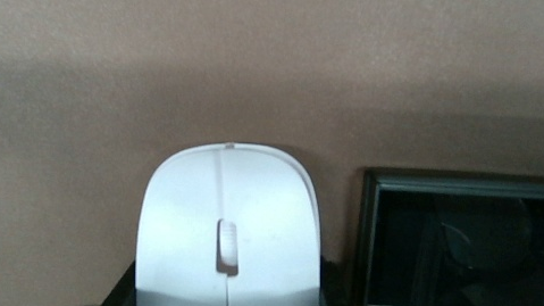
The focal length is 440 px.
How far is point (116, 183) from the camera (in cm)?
14.7
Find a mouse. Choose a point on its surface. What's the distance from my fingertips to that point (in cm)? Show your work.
Where the fingertips would meet: at (232, 299), depth ≈ 16.4 cm
Mouse: at (227, 244), depth ≈ 13.2 cm
Ahead = object depth − fingertip depth = 13.2 − 16.4 = -3.2 cm
Right of the fingertips ≈ 0.1 cm
Down from the fingertips ≈ -2.9 cm
Distance = √(ahead² + right² + down²) = √((-3.2)² + 0.1² + (-2.9)²) = 4.3 cm
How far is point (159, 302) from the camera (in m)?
0.131
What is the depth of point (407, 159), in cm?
14.7
